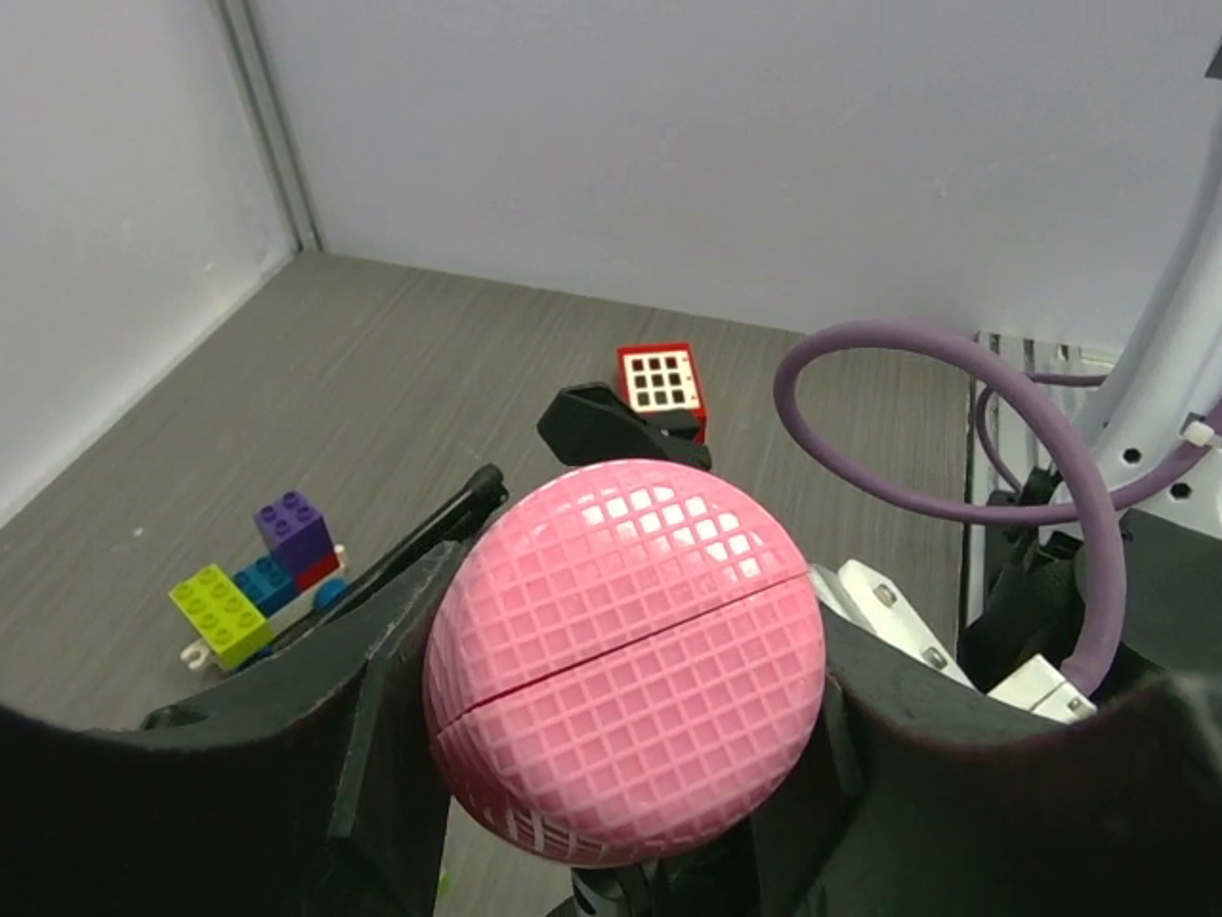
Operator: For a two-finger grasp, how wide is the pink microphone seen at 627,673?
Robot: 45 mm
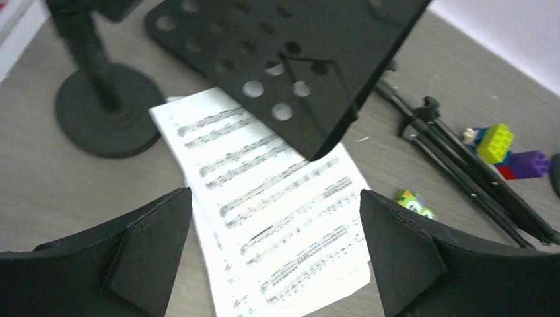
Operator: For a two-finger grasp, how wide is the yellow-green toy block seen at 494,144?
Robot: 40 mm
